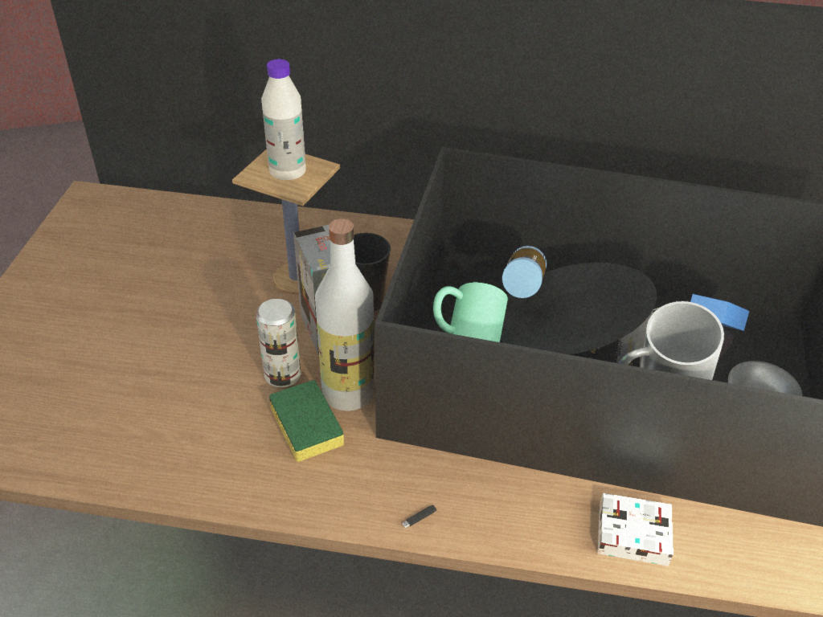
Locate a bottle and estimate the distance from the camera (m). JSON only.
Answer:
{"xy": [524, 271], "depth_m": 1.193}

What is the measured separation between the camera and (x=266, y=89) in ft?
3.963

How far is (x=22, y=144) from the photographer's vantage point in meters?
3.236

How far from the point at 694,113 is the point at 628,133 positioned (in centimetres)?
11.1

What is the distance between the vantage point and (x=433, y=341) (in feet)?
3.477

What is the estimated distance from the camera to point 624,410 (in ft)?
3.492

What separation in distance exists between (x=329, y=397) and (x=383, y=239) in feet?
0.878

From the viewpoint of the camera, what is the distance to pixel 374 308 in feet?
4.565

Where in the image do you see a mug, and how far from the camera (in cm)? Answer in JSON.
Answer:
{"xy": [681, 341], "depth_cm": 114.3}

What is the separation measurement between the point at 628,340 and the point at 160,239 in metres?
0.806

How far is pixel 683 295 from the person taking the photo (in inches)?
56.07

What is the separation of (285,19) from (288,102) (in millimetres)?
322

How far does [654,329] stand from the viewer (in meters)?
1.104

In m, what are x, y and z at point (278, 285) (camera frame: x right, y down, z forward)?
(-0.215, -0.037, 1.426)

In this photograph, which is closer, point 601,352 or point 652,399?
point 652,399

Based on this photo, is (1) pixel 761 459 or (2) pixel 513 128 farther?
(2) pixel 513 128

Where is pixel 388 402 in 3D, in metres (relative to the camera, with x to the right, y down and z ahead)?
(-0.030, 0.123, 1.156)

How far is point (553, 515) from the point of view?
3.704 ft

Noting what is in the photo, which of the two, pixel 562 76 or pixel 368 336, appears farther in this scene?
pixel 562 76
